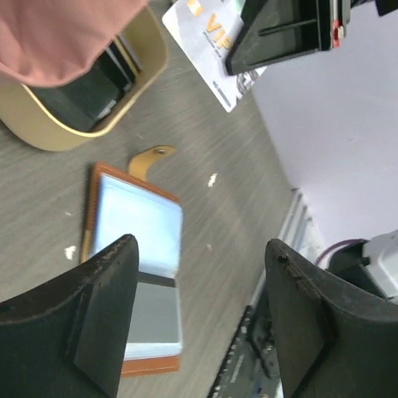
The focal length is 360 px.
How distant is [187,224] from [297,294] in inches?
11.28

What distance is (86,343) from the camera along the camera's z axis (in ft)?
0.276

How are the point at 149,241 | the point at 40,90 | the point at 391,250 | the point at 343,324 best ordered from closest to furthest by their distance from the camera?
the point at 343,324 → the point at 40,90 → the point at 149,241 → the point at 391,250

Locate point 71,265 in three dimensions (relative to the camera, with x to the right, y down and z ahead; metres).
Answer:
(-0.088, 0.046, 0.249)

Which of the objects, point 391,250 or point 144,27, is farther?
point 391,250

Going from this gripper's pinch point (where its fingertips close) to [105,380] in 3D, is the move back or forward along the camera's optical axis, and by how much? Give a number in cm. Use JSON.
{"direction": "back", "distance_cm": 4.9}

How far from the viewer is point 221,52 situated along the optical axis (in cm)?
26.3

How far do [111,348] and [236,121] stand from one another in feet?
1.623

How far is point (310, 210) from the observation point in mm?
756

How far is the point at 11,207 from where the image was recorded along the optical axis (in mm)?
225

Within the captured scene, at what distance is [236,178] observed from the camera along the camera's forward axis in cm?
51.0

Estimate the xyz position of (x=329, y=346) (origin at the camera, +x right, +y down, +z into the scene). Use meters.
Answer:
(0.026, 0.029, 0.070)

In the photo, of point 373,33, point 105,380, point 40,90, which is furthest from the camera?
point 373,33

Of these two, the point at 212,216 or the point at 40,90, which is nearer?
the point at 40,90

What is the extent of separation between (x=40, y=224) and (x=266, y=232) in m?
0.379

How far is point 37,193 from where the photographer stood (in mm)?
241

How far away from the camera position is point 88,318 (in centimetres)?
8.6

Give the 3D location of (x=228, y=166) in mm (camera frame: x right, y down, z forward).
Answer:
(41, -44, 498)

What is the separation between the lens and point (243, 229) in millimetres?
487

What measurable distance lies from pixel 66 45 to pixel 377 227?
70.8 cm

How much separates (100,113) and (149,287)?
5.47 inches

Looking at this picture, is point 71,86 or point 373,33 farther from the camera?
point 373,33

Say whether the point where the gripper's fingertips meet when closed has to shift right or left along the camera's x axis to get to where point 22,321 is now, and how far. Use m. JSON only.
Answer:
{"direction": "left", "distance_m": 0.029}

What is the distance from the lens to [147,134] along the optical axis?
1.185 feet

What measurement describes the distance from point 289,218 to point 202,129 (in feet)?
0.910

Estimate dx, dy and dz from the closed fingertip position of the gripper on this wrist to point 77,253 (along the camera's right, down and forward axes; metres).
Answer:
(-0.087, 0.020, 0.107)

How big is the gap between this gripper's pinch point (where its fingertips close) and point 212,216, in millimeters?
277
